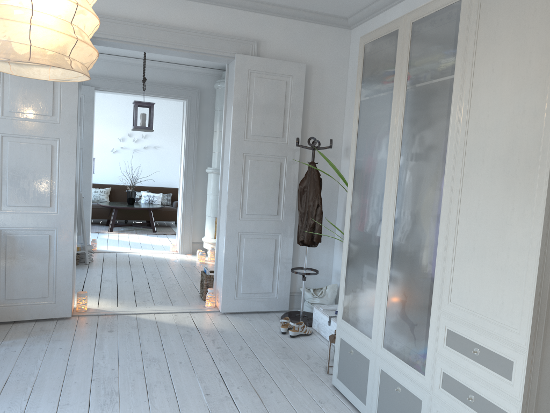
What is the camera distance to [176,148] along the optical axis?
11.0 m

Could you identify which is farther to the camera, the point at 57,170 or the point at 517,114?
the point at 57,170

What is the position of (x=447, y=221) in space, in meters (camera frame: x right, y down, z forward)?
(0.75, 0.03, 2.06)

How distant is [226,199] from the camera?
438cm

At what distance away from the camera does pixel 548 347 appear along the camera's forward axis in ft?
5.50

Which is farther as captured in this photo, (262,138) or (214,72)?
(214,72)

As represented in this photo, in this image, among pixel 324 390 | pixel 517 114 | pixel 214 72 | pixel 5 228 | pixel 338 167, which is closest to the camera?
pixel 517 114

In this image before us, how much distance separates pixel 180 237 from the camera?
7.27 metres

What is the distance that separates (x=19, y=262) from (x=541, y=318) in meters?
3.62

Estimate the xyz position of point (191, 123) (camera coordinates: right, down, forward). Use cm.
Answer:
(-125, -137, 713)

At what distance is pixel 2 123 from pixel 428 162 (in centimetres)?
361

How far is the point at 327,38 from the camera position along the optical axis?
14.8 feet

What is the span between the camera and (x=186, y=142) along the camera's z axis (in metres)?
7.14

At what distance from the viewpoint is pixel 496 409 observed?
5.82 feet

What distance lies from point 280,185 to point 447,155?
2.47m

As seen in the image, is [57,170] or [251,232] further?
[251,232]

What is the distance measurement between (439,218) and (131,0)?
127 inches

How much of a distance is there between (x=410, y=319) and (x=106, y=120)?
848 cm

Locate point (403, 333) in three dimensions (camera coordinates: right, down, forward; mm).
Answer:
(1147, 1050, 4247)

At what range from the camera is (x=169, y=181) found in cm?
1106

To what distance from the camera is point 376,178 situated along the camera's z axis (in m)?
5.13

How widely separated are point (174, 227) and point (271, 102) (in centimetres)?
661

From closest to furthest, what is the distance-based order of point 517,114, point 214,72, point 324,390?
point 517,114 < point 324,390 < point 214,72
